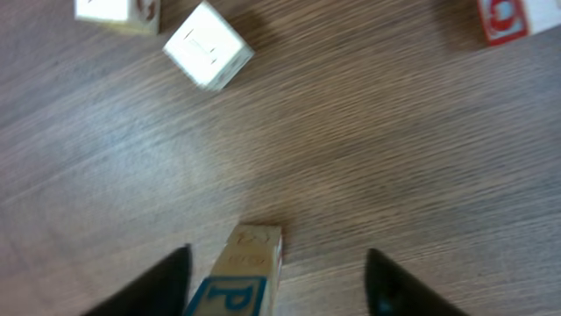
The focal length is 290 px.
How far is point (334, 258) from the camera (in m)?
0.186
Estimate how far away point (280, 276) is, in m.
0.193
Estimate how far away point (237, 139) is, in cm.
17.9
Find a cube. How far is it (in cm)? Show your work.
Position in the image: (209, 51)
Edges: (185, 72), (230, 26)
Span in pixels = √((230 − 185)² + (72 − 26)²) = 64 px
True span ≈ 3.2 cm
Distance = focal length × true span / span in pixels = 290 × 3.2 / 64 = 14.5 cm
